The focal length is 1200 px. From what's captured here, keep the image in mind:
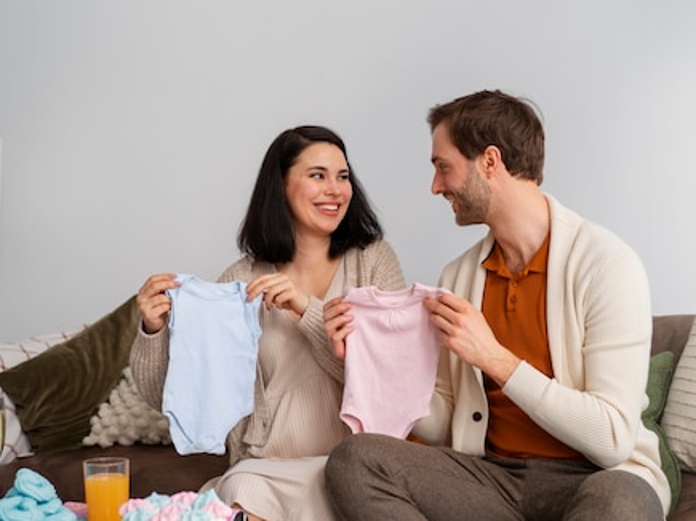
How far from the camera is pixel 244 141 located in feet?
12.5

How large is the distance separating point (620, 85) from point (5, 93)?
2.32 metres

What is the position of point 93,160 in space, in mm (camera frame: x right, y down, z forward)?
(-890, -350, 4159)

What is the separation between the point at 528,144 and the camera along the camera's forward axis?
95.3 inches

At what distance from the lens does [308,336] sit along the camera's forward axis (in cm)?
256

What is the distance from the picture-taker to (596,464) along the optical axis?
7.37 feet

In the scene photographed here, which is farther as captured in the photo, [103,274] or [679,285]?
[103,274]

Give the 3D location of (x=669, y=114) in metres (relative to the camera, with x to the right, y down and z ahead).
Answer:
(0.83, -0.38, 3.12)

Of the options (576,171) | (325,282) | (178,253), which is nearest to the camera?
(325,282)

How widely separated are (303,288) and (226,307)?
27 cm

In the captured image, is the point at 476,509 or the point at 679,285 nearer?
the point at 476,509

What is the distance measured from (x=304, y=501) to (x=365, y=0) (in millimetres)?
1775

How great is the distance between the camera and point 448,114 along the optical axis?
96.2 inches

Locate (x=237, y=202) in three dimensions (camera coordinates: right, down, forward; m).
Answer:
(-0.36, -0.19, 3.85)

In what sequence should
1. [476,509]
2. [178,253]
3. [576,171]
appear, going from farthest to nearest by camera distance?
[178,253], [576,171], [476,509]

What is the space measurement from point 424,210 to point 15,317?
5.71ft

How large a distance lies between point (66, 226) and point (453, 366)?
215 cm

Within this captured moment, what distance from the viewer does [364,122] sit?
11.7 feet

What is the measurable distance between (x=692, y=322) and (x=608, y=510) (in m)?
0.91

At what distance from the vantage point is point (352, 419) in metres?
2.45

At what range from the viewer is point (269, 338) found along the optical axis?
2.65 meters

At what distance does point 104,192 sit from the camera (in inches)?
163

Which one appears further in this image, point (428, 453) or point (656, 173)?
point (656, 173)
